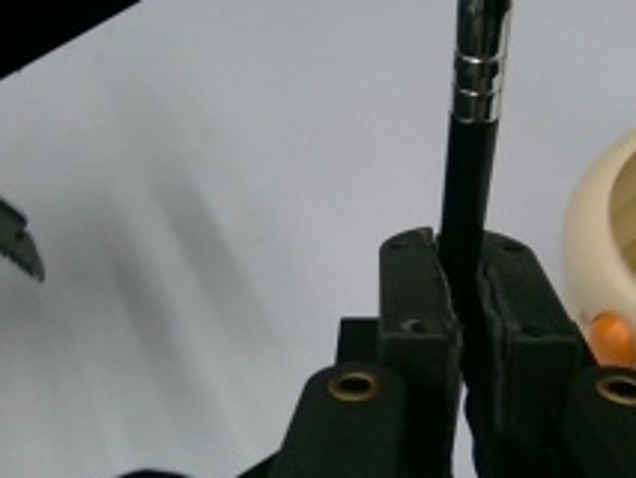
the point at (437,348) vs the point at (461,309) closest = the point at (437,348)
camera depth of the point at (183,303) = 347 mm
the point at (222,126) depth = 416 mm
closer to viewer the point at (329,171) vs the point at (282,392) = the point at (282,392)
